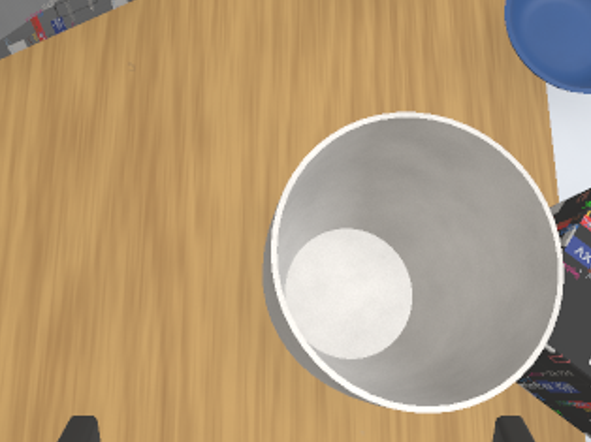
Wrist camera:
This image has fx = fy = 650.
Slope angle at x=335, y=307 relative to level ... 0 deg
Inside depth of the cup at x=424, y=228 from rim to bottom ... 10.5 centimetres
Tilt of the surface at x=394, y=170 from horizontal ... 83 deg
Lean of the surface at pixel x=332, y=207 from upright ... 16 deg
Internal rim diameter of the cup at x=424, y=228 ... 9.4 centimetres
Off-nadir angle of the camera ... 15 deg
